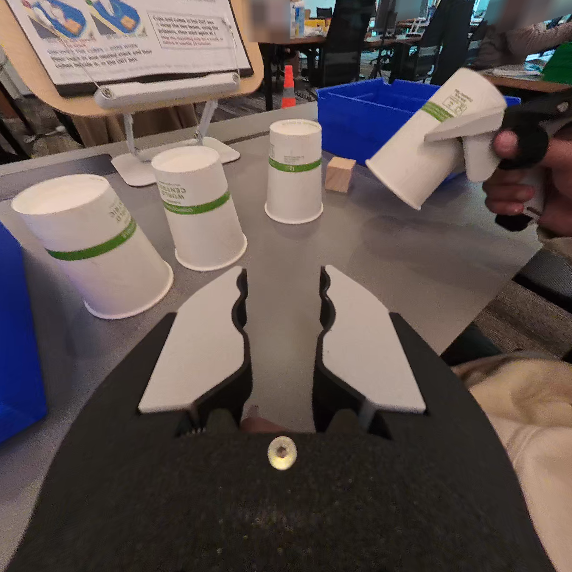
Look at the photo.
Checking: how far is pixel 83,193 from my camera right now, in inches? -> 7.2
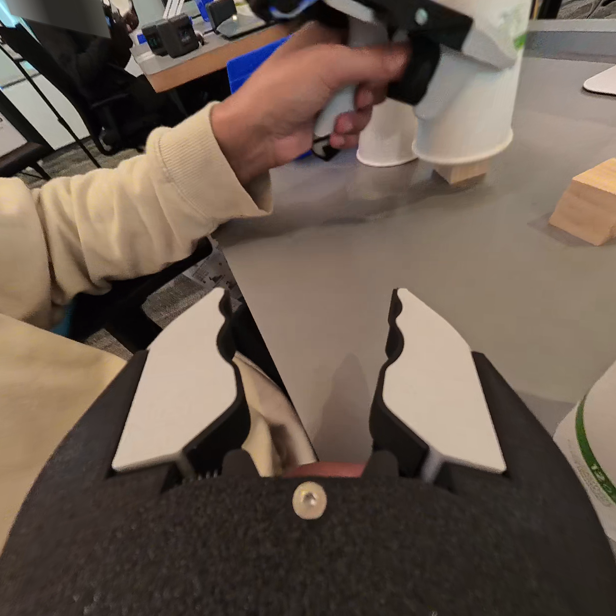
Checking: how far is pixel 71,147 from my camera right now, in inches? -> 149.0
